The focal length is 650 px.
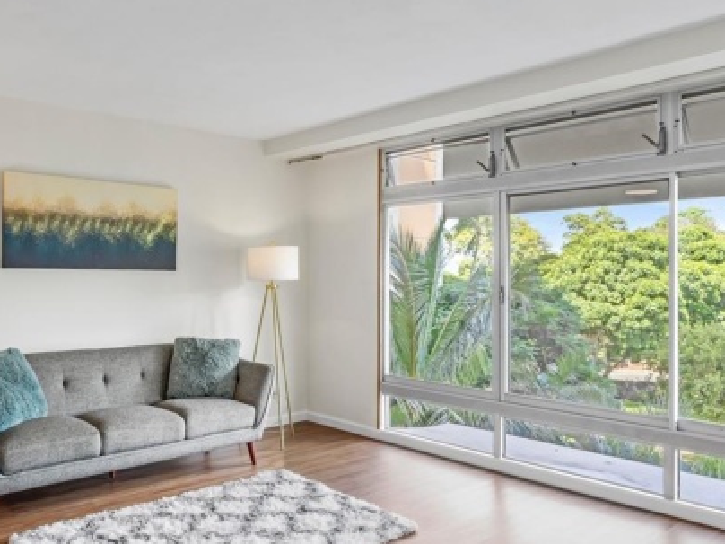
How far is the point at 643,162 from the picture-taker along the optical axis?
4057 millimetres

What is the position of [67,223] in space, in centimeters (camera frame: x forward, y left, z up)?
(479, 217, 35)

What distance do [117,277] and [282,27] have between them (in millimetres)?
2680

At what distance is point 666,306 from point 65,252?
4.12 metres

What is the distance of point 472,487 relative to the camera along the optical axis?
173 inches

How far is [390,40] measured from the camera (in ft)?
11.4

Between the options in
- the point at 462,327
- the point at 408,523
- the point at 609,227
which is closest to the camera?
the point at 408,523

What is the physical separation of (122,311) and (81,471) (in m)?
1.51

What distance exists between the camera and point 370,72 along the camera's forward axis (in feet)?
13.2

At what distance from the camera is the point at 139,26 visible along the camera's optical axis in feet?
10.7

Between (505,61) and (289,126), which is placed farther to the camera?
(289,126)

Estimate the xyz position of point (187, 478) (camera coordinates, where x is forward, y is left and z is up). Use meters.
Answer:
(4.47, 1.21, -1.43)

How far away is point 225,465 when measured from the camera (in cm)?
479

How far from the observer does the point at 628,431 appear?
13.4 feet

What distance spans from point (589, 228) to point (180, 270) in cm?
324

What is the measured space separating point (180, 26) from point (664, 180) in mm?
2923

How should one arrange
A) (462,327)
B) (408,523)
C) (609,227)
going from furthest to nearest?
(462,327) → (609,227) → (408,523)

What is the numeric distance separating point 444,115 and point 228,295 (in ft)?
8.23

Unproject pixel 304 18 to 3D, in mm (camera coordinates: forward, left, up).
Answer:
(3190, 283, 1218)

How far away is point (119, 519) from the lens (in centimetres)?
362

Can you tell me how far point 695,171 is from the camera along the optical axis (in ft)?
12.8

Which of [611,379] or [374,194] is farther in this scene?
[374,194]

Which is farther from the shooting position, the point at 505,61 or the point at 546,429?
the point at 546,429
